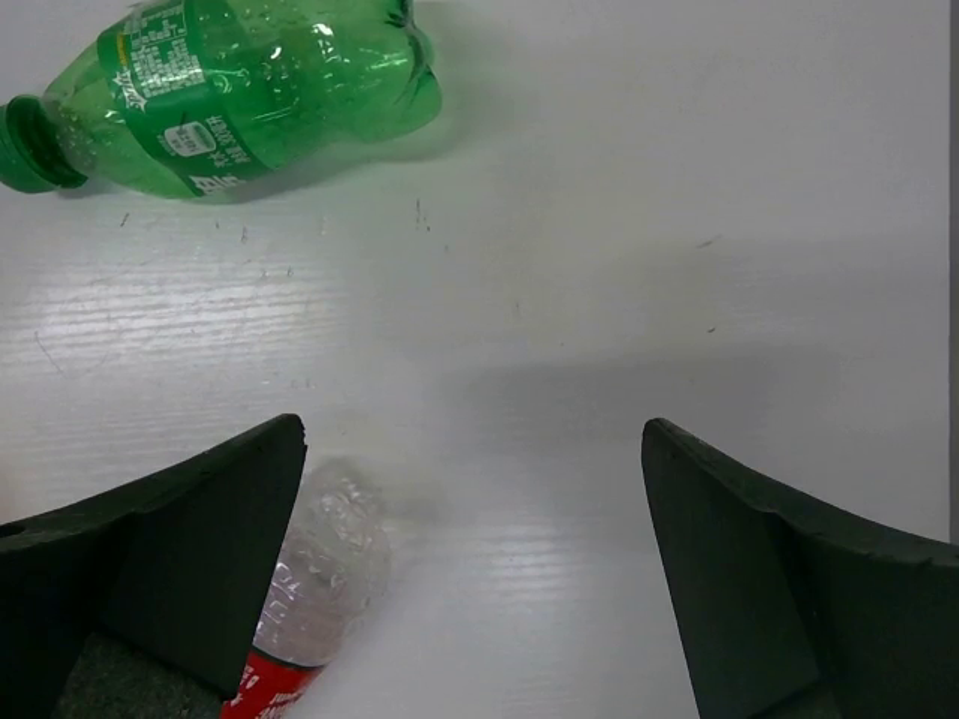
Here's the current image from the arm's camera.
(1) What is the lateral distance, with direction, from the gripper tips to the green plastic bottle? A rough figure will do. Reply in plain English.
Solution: The left/right displacement of the green plastic bottle relative to the tool tip is 83 mm to the left.
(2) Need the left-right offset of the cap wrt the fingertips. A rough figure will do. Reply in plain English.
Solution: Taken left-right from the claw, the cap is located 152 mm to the left.
